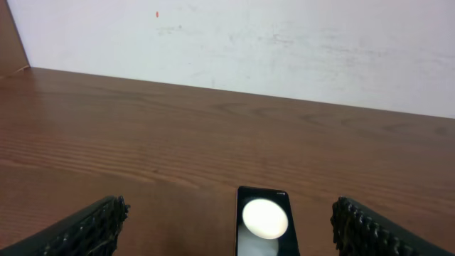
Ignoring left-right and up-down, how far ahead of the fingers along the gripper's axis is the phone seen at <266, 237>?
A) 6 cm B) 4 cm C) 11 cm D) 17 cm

C

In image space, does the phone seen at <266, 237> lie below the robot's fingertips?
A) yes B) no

A

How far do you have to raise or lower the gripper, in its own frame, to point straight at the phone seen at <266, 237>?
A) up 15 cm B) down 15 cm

B

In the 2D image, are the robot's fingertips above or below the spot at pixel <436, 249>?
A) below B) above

B

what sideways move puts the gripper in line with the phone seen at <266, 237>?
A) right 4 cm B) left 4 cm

A

